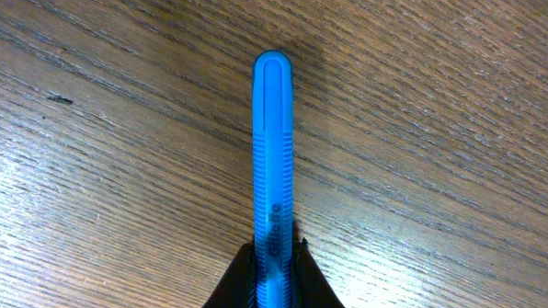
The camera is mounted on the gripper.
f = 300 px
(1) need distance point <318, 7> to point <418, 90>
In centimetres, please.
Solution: 3.8
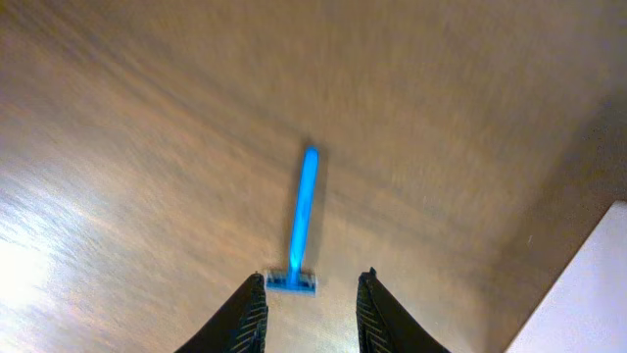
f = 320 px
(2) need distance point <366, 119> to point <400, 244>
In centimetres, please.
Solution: 10.7
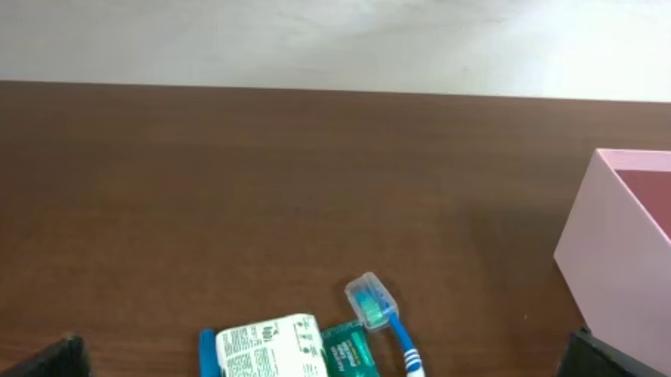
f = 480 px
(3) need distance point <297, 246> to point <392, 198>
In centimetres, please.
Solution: 10.2
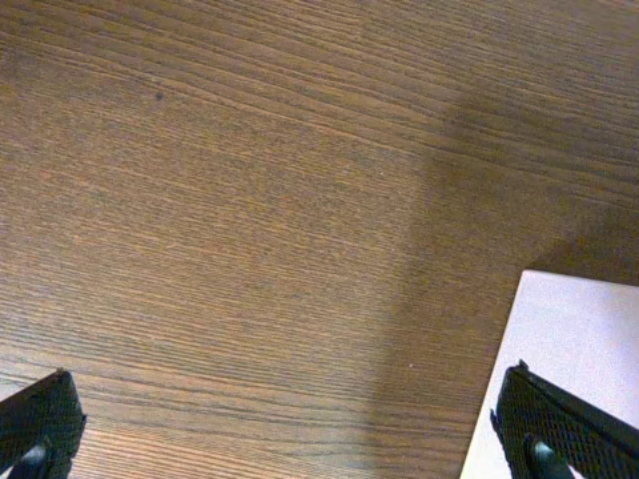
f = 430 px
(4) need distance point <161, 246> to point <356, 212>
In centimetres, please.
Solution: 10.2
